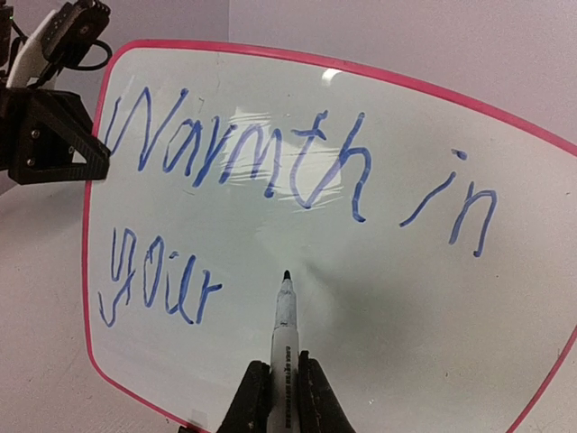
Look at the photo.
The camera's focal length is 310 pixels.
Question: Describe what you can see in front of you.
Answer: A whiteboard with a pinkish-red border has blue handwriting on it, with 'Warmth in' on the top line and a shorter word below. My gripper holds a white marker with a dark tip at the bottom of the view. Part of a black robot arm or gripper is visible at the upper left.

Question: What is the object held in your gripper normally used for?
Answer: It is normally used for writing or drawing.

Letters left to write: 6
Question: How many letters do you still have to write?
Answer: I have 6 letters left to write.

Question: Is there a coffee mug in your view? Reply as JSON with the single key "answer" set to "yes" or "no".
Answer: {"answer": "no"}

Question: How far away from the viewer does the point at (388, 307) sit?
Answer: The point at (388, 307) sits 15.3 cm from the camera.

